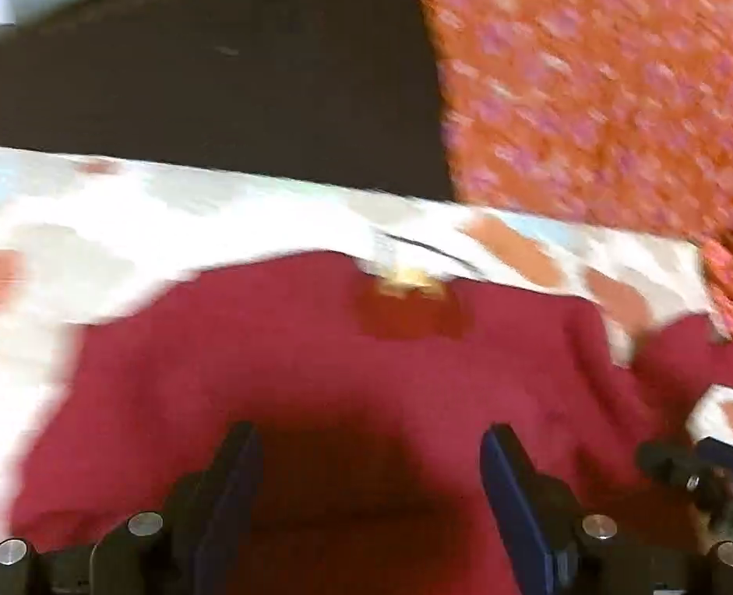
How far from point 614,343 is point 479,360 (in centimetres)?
17.3

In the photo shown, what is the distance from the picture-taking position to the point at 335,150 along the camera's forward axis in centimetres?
45.1

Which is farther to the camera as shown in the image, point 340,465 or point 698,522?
point 698,522

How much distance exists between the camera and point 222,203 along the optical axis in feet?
1.22

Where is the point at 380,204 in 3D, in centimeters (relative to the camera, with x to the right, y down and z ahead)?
(1.3, -8.6, 44.0)

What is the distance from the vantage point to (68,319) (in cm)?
26.1

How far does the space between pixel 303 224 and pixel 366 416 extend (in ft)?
0.60

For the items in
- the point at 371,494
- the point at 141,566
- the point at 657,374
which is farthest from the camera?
the point at 657,374

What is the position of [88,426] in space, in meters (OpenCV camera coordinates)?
(-0.141, 0.063, 0.208)

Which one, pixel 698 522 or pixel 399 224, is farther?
pixel 399 224

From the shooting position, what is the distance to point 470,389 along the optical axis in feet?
0.91

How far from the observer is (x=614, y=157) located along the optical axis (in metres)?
0.49

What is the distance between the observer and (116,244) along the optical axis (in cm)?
30.9

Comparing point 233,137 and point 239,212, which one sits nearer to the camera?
point 239,212

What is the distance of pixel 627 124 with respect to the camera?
1.494 ft

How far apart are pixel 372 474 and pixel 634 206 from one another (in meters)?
0.51

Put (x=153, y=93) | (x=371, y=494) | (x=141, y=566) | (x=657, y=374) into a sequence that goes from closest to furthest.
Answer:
(x=141, y=566), (x=371, y=494), (x=657, y=374), (x=153, y=93)

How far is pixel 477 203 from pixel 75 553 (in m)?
0.51

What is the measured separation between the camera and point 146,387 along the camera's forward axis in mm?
225

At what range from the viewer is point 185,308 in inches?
10.59

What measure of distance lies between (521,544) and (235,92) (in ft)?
1.38

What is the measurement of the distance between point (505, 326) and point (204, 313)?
8.21 inches

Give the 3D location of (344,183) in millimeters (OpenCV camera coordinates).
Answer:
(-22, -115, 475)
